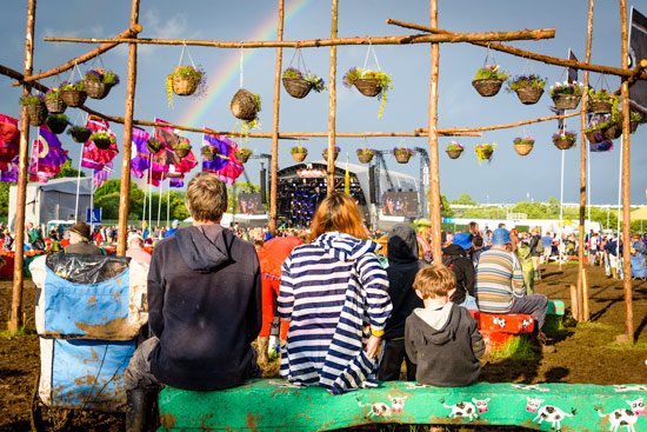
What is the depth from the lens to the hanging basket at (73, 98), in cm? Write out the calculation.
Edges: (61, 97), (86, 98)
Real size across the view ≈ 38.1 cm
Size in the image = sqrt((86 - 61)^2 + (98 - 97)^2) = 25 px
Focal length ≈ 530 px
Distance = focal length * real size / size in the image = 530 * 38.1 / 25 = 807.7 cm
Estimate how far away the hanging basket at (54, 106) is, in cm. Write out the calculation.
Edges: (46, 106), (66, 106)
Real size across the view ≈ 32.0 cm
Size in the image = 66 - 46 = 20 px
Distance = focal length * real size / size in the image = 530 * 32.0 / 20 = 848.0 cm
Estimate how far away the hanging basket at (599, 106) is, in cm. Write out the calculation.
Edges: (588, 105), (611, 107)
Real size across the view ≈ 39.2 cm
Size in the image = sqrt((611 - 588)^2 + (107 - 105)^2) = 23 px
Distance = focal length * real size / size in the image = 530 * 39.2 / 23 = 903.3 cm
